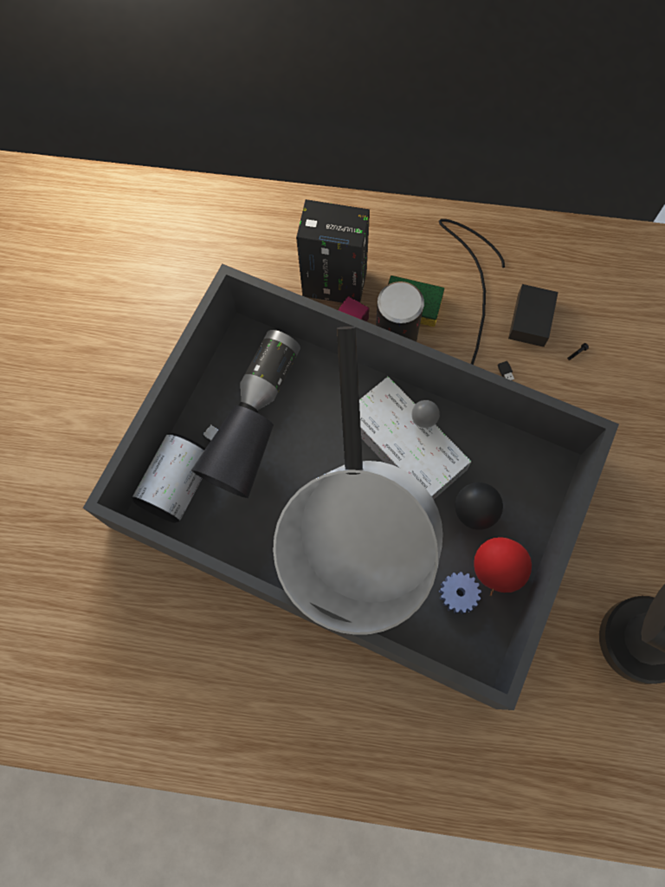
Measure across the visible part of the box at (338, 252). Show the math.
Actual size: about 10.0 cm
Edges: (297, 247), (366, 257)
Size in pixels = sqrt((366 - 297)^2 + (257 - 247)^2) = 70 px
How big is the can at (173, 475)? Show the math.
Actual size: about 11.6 cm
Edges: (153, 514), (192, 440)
Size in pixels = sqrt((192 - 153)^2 + (514 - 440)^2) = 84 px
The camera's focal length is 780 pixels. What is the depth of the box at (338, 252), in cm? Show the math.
Distance from the camera = focal length * actual size / size in pixels = 780 * 10.0 / 70 = 111.4 cm
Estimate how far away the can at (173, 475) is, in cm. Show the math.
Distance from the camera = focal length * actual size / size in pixels = 780 * 11.6 / 84 = 107.7 cm
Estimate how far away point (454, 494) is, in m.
1.137
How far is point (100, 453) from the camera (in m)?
1.168
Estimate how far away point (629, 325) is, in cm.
122.1
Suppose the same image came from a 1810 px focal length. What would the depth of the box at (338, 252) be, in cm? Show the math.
Distance from the camera = focal length * actual size / size in pixels = 1810 * 10.0 / 70 = 258.6 cm
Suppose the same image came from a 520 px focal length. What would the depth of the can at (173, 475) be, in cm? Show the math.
Distance from the camera = focal length * actual size / size in pixels = 520 * 11.6 / 84 = 71.8 cm
